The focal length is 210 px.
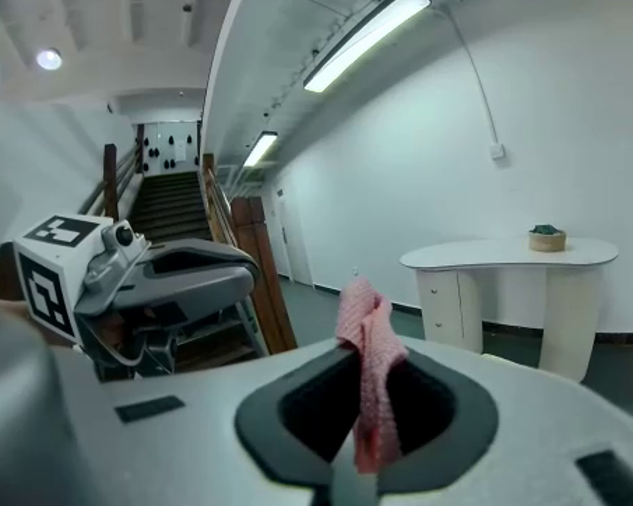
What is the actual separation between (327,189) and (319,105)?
1.143m

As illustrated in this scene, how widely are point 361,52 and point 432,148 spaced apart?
0.926 metres

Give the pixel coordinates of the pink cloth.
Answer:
(369, 348)

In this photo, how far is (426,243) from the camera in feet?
5.304

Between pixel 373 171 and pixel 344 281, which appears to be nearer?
pixel 373 171

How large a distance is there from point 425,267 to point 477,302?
450mm

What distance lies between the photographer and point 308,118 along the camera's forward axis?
2674 millimetres

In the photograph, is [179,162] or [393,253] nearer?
[393,253]

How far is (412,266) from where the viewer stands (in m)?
1.074

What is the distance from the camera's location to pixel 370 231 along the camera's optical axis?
2168mm

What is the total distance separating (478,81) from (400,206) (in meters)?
1.203

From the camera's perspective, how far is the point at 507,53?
0.616 m

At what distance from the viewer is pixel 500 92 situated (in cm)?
77.2

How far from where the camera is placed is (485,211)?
3.687 feet

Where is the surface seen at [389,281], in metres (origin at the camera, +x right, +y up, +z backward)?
(0.757, -0.316, -2.123)

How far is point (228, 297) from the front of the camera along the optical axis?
5.75 inches

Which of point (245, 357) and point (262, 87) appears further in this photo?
point (262, 87)

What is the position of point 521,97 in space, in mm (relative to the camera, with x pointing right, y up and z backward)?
(1211, 961, -673)
